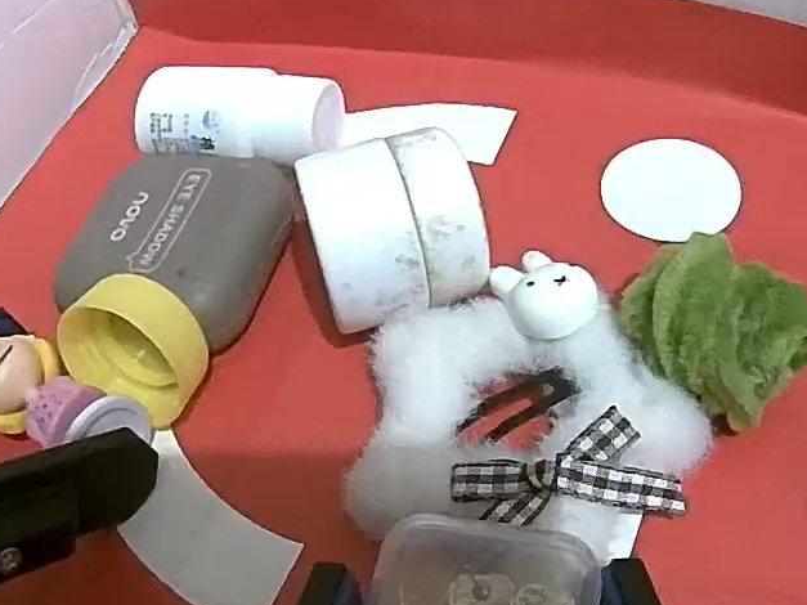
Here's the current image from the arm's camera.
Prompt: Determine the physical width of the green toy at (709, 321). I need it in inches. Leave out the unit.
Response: 1.2

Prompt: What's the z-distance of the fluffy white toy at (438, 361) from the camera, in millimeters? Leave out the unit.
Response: 143

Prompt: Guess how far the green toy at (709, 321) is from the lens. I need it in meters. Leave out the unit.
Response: 0.127

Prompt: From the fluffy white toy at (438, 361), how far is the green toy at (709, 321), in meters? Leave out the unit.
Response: 0.048

